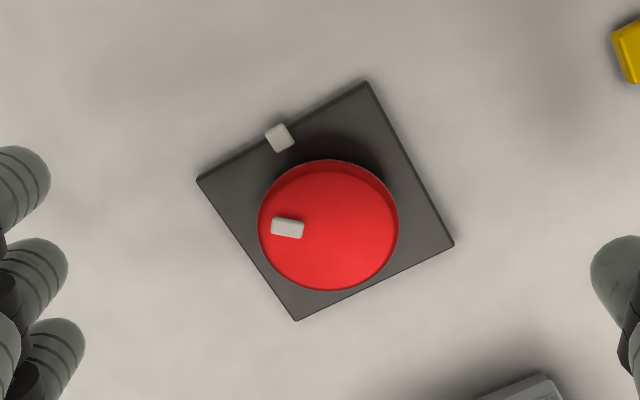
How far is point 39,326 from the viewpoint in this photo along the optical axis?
0.21 meters

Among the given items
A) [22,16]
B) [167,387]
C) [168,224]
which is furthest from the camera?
[167,387]

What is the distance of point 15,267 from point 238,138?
0.10 m

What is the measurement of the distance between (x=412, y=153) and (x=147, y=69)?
125 millimetres

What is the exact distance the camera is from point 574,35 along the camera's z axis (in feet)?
0.72

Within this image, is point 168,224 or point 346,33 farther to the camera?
point 168,224

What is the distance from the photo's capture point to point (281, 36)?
22.2cm

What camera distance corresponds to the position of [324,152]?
9.27 inches

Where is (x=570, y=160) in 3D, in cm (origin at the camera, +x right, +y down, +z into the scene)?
(11.6, -1.8, 24.1)

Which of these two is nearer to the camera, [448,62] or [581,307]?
[448,62]

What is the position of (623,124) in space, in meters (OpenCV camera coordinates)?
(0.137, -0.034, 0.234)

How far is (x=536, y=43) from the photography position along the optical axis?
0.728ft

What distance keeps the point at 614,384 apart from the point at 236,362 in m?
0.21

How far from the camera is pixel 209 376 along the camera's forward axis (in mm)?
293

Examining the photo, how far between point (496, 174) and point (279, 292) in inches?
4.75

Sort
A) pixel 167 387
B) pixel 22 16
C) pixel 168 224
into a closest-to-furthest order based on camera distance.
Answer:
pixel 22 16 < pixel 168 224 < pixel 167 387

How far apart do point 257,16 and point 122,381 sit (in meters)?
0.21

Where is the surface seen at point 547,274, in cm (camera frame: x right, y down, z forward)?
(11.6, 3.8, 26.4)

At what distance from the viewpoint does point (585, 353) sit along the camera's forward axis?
283mm

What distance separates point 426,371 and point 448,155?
0.411 ft

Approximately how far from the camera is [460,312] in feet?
0.90

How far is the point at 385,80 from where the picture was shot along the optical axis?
0.23 meters
